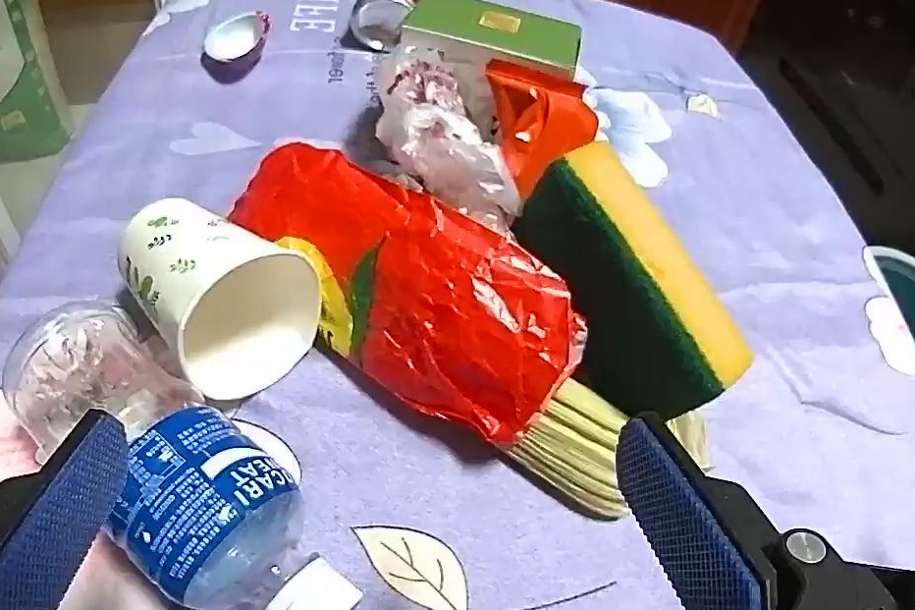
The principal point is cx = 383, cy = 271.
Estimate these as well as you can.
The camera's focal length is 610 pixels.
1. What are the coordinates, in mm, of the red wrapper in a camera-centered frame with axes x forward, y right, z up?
(251, 31, -25)
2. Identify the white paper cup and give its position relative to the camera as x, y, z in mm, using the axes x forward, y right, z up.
(286, -64, -24)
